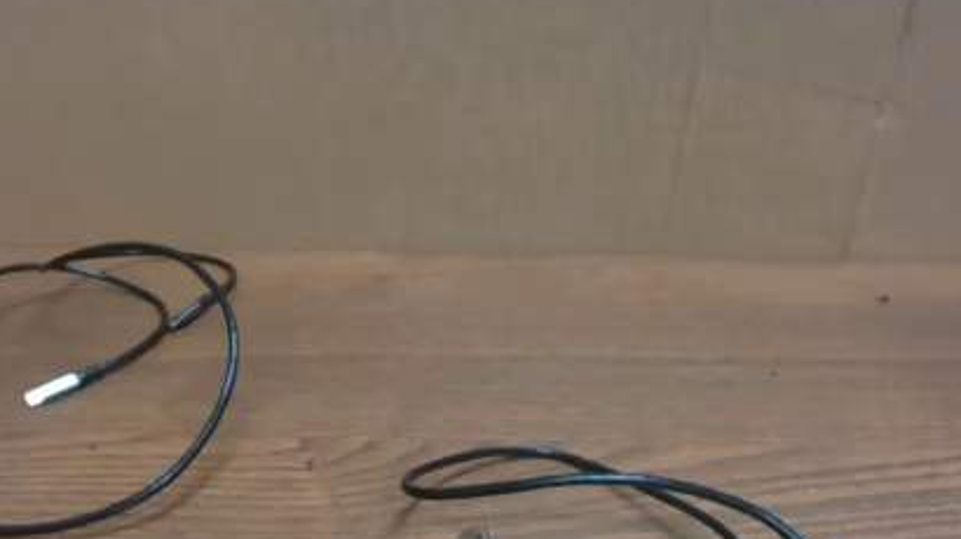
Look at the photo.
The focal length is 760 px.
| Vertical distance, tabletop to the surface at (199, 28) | 168 millimeters |
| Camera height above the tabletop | 245 millimeters |
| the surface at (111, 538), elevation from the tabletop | 0 millimeters |
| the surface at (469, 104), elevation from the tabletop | 116 millimeters |
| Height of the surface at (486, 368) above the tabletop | 0 millimeters |
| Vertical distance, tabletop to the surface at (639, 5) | 186 millimeters |
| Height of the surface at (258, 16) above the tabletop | 176 millimeters |
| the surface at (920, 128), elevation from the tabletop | 104 millimeters |
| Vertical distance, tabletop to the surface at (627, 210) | 36 millimeters |
